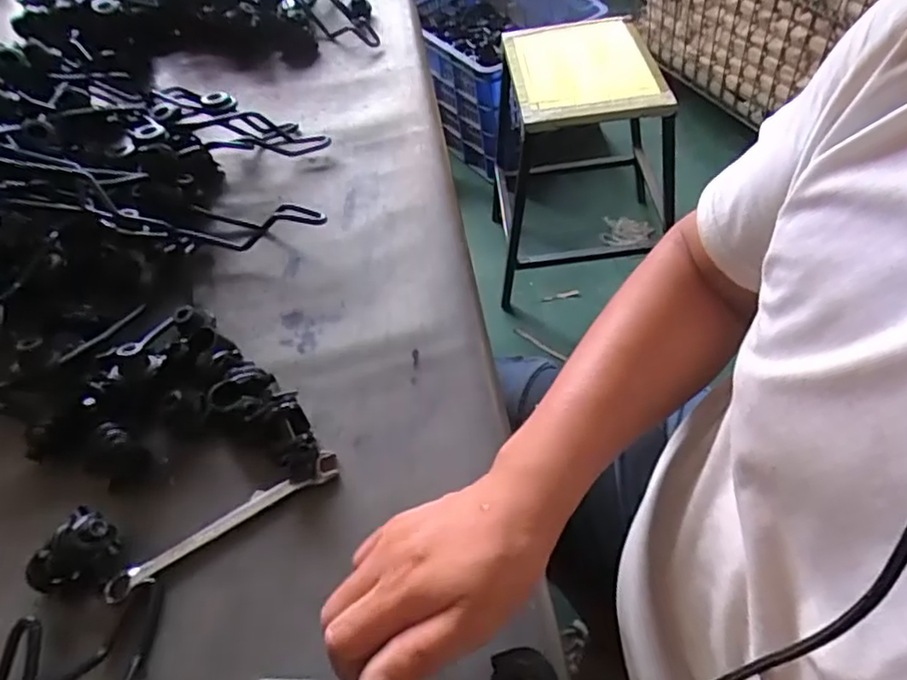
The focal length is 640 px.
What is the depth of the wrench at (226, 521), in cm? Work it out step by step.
Opposite edges: (104, 599), (337, 459)
True size parallel to the image plane: about 19.5 cm
Apparent size = sqrt((337 - 104)^2 + (599 - 459)^2) = 272 px
Distance = focal length * true size / apparent size = 640 * 19.5 / 272 = 45.9 cm
